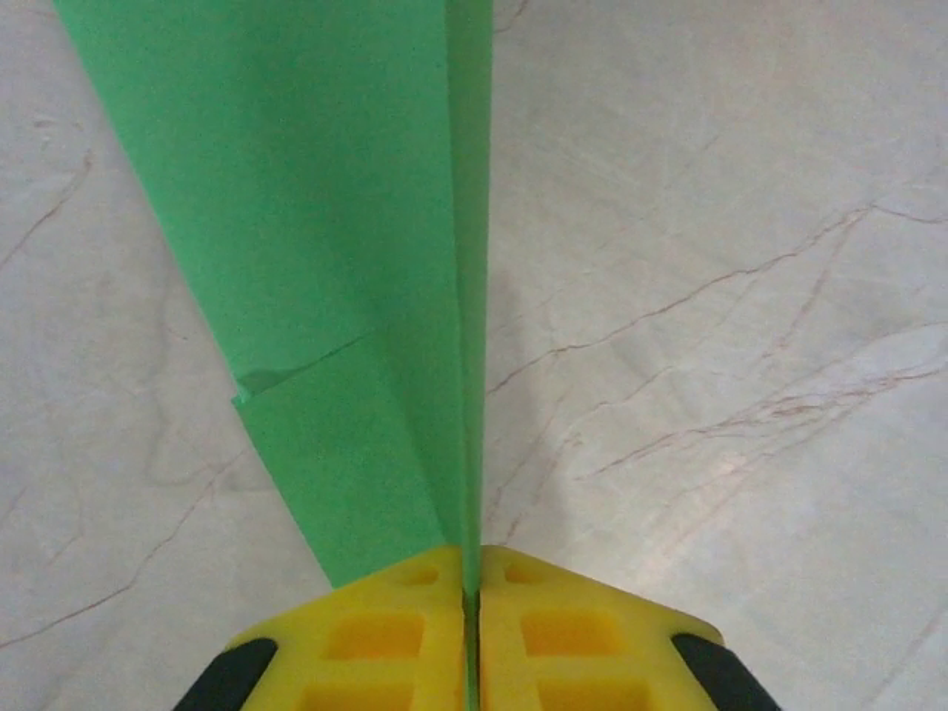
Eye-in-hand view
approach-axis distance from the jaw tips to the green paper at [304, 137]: 4.6cm
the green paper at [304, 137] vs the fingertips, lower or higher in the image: higher
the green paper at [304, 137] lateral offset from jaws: 3.1cm left
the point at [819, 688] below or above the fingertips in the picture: below
